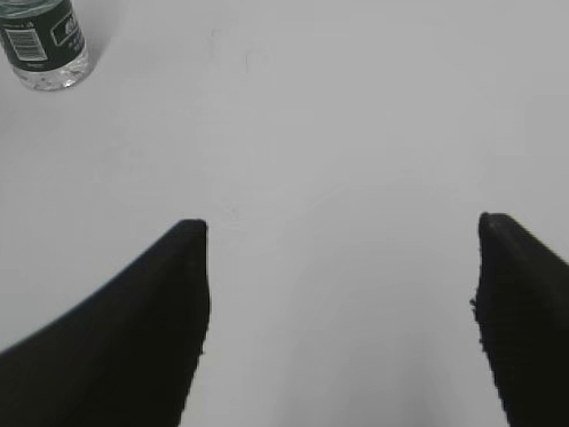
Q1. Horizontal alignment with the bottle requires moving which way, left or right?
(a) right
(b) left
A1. b

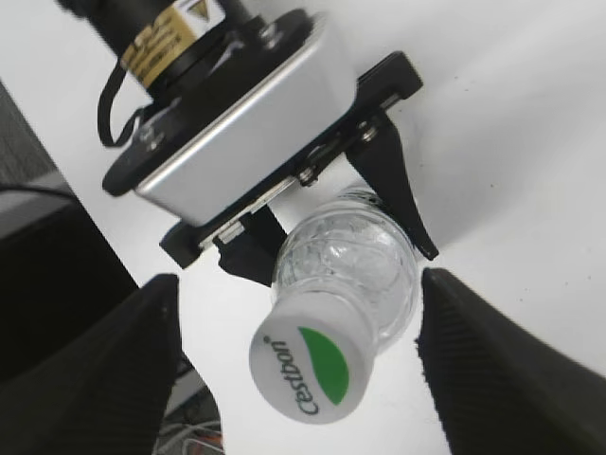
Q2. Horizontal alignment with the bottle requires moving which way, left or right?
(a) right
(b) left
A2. a

